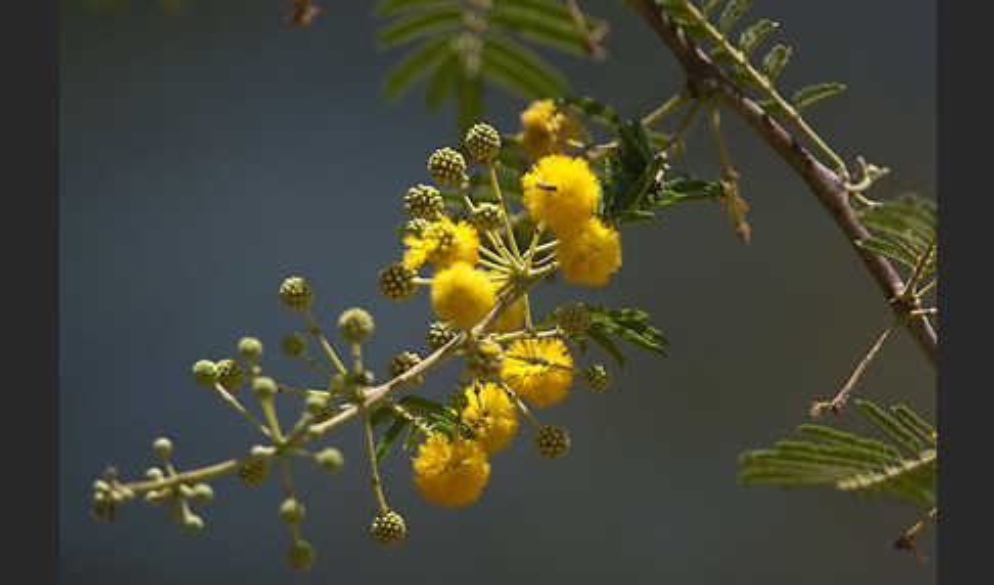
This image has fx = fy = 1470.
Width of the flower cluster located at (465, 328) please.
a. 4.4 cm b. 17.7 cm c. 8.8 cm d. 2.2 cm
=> a
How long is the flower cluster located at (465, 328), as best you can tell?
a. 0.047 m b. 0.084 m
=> b
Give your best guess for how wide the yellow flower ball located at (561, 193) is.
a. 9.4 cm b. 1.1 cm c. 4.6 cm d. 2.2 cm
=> b
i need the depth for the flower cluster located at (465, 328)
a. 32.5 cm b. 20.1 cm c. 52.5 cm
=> b
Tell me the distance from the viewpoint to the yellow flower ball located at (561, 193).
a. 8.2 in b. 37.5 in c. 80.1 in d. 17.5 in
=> a
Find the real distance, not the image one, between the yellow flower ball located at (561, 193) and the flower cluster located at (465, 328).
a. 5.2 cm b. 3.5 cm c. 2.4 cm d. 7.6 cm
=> c
